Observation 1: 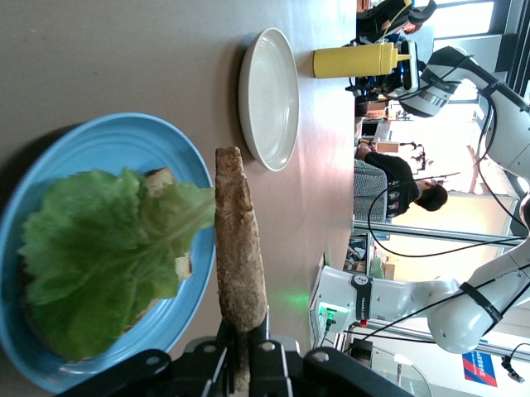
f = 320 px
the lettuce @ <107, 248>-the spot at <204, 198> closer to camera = lettuce @ <107, 248>
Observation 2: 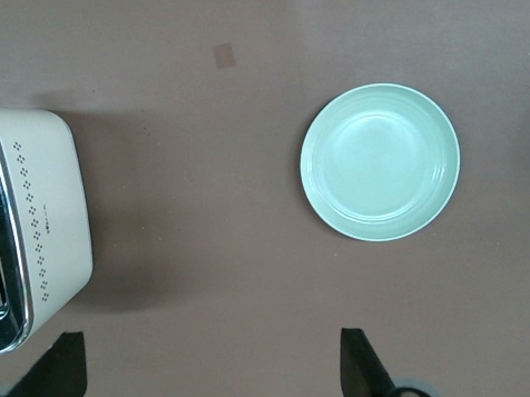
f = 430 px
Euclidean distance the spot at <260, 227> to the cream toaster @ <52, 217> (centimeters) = 26
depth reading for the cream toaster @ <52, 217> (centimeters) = 46
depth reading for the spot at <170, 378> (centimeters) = 62
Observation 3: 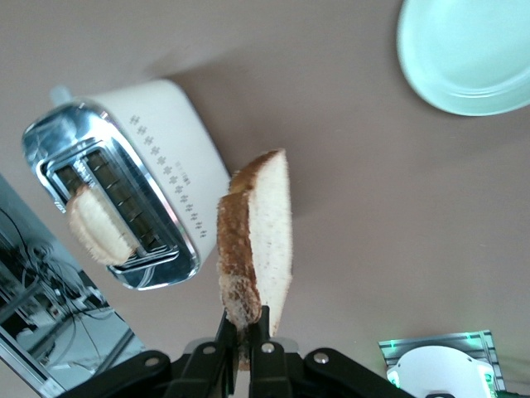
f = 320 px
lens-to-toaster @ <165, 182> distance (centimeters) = 37
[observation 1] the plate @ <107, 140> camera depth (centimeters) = 23
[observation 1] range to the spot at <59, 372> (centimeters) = 19
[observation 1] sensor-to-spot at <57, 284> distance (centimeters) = 18
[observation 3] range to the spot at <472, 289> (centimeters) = 52
